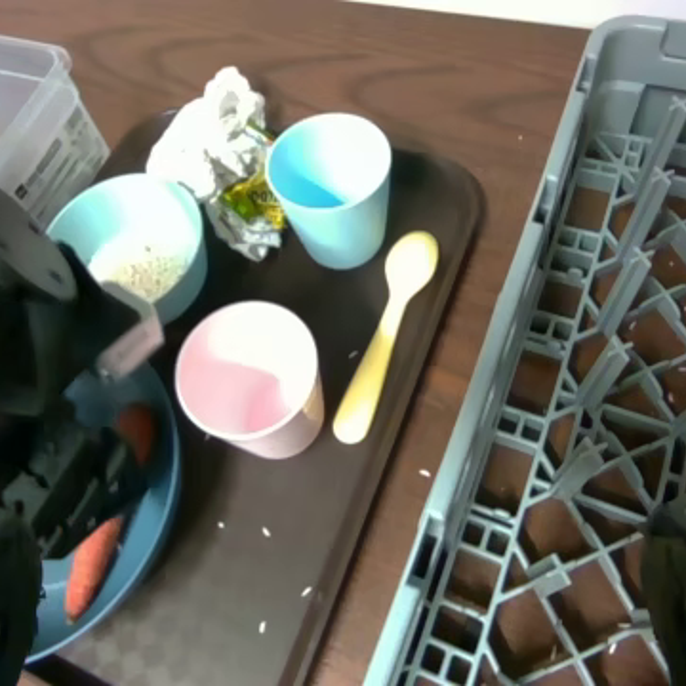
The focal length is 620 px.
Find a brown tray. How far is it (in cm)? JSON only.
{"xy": [183, 637], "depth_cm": 35.0}
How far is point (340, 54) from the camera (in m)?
0.539
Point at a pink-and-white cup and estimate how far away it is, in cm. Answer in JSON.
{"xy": [250, 399], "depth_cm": 39.1}
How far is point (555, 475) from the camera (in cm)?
32.7
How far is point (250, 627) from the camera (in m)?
0.346
